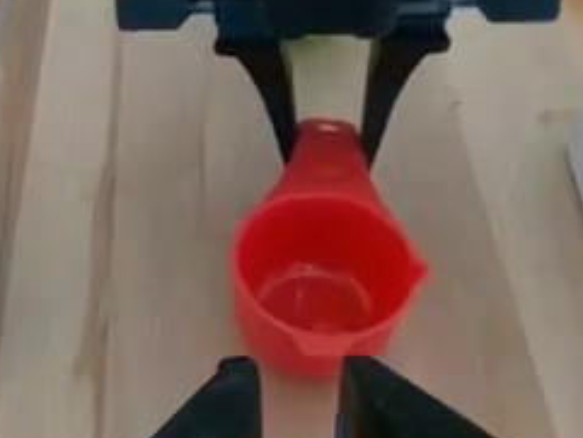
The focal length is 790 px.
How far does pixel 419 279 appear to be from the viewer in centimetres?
31.6

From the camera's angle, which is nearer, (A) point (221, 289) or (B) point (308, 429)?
(B) point (308, 429)

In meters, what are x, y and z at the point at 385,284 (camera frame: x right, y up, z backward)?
(0.039, -0.028, -0.338)

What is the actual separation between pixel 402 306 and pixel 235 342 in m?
0.075

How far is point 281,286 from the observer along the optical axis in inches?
13.92

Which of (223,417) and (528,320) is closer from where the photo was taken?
(223,417)

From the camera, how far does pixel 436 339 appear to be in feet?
1.140

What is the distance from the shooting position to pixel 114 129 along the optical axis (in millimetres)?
412

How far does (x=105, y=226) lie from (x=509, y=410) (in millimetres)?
199

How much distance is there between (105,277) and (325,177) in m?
0.109

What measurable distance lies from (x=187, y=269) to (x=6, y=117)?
14.2cm

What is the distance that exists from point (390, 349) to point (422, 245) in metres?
0.061

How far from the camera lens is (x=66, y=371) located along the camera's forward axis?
321 mm

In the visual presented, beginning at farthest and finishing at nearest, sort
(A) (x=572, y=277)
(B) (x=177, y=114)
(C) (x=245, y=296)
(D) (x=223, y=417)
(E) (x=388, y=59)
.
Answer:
(B) (x=177, y=114) > (A) (x=572, y=277) > (E) (x=388, y=59) > (C) (x=245, y=296) > (D) (x=223, y=417)

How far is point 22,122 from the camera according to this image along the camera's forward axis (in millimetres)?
411

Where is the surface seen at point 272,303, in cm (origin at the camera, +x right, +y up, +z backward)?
(-0.9, -3.8, -34.8)

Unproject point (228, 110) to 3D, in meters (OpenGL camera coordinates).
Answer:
(-0.035, 0.059, -0.428)

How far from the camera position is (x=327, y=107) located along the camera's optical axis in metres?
0.436

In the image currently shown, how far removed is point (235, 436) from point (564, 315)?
0.312 metres

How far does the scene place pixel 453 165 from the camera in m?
0.416

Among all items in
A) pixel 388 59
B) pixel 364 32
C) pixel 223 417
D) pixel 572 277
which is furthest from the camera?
pixel 572 277

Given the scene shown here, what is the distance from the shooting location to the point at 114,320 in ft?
1.111

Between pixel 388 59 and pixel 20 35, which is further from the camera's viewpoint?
pixel 20 35
